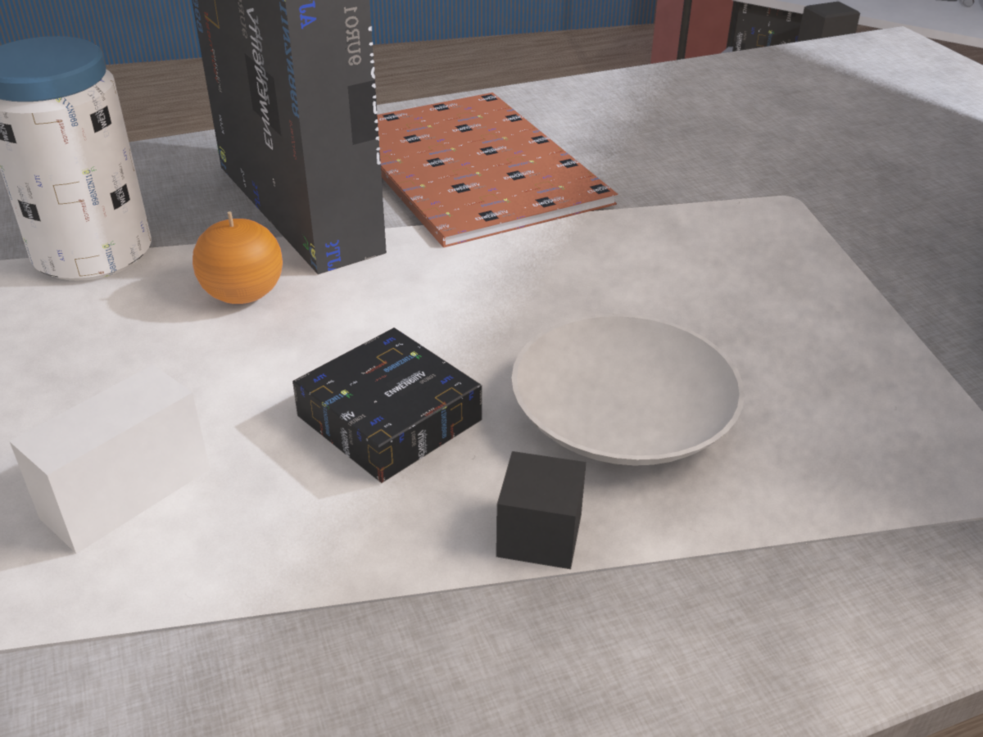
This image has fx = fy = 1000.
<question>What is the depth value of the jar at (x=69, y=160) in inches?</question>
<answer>25.8 inches.</answer>
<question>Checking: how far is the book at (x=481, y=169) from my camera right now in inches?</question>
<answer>32.8 inches.</answer>
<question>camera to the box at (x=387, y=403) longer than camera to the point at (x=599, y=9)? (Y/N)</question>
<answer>N.</answer>
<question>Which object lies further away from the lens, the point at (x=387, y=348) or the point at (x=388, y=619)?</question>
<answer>The point at (x=387, y=348).</answer>
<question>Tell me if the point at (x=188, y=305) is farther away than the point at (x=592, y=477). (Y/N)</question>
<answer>Y.</answer>
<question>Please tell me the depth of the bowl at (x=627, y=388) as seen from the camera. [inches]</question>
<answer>24.3 inches.</answer>
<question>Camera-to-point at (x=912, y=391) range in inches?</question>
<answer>24.6 inches.</answer>
